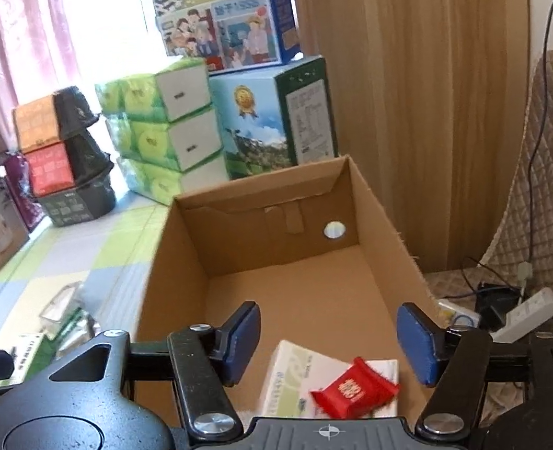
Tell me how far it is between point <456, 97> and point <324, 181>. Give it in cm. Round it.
About 48 centimeters
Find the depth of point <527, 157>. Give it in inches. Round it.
About 26 inches
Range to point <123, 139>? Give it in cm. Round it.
About 69 centimeters
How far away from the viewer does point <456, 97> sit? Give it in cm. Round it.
About 72 centimeters
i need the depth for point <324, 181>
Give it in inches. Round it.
About 17 inches
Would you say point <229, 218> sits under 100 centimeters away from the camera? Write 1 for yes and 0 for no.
1
